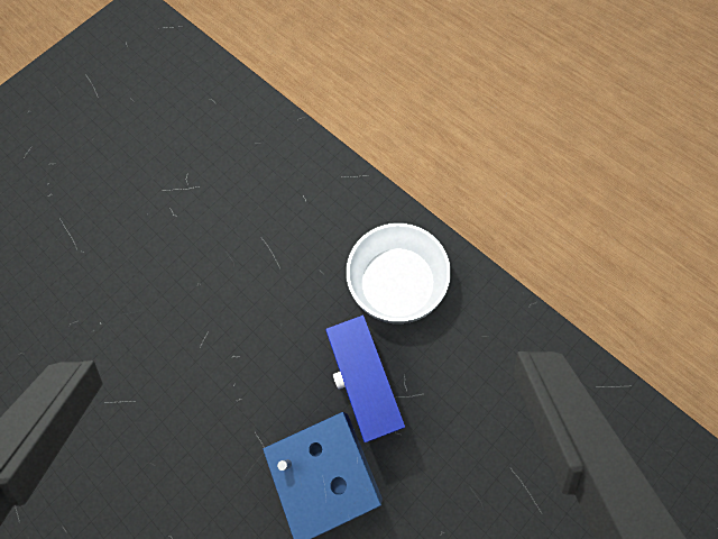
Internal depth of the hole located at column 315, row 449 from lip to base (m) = 0.013
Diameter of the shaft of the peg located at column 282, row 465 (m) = 0.007
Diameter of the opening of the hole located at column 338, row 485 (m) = 0.013
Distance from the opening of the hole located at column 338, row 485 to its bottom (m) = 0.010
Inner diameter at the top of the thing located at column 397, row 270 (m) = 0.086
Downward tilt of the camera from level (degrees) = 71
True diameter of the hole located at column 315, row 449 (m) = 0.011
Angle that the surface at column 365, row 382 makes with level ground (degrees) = 0
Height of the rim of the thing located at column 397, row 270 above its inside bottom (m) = 0.032
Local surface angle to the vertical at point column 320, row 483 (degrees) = 90
